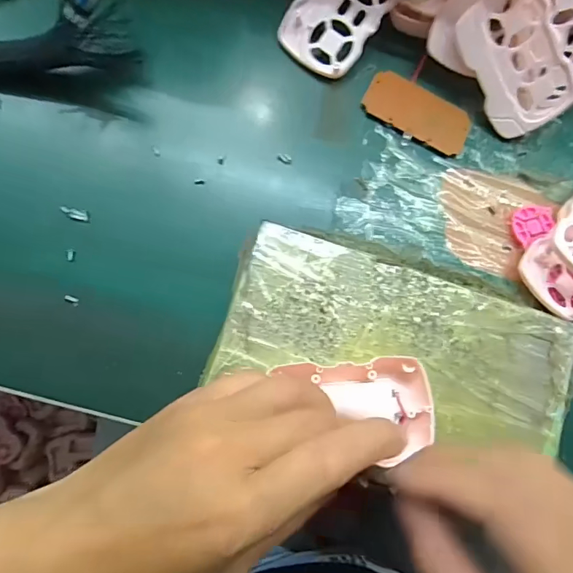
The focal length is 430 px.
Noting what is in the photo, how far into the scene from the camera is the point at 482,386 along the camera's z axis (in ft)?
0.799

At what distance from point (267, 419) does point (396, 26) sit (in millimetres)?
282

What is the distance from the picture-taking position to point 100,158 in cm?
28.1

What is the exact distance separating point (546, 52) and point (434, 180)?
10.2 cm

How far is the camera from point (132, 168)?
11.03 inches

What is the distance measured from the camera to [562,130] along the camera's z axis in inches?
12.03

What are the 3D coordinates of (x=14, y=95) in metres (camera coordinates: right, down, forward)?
(-0.167, -0.118, 0.281)

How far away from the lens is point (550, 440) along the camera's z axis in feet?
0.782

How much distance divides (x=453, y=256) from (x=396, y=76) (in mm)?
131

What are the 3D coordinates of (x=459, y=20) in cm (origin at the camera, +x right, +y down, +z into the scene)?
(11.0, -16.8, 27.3)

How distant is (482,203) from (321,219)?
4.50 inches

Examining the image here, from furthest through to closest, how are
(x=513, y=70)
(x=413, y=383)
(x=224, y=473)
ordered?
(x=513, y=70) > (x=413, y=383) > (x=224, y=473)

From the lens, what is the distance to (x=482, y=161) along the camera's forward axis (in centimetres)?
29.7

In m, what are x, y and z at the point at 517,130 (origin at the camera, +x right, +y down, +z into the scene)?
(0.161, -0.108, 0.294)

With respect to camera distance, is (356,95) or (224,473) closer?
(224,473)

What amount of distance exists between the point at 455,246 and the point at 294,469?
0.646 ft

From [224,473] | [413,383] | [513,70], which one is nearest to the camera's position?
[224,473]

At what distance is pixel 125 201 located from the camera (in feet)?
0.922

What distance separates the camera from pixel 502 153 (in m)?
0.299

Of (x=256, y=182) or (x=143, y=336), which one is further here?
(x=143, y=336)

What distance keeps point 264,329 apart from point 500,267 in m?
0.166

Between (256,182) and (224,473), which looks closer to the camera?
(224,473)

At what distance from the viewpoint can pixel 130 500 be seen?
156 mm
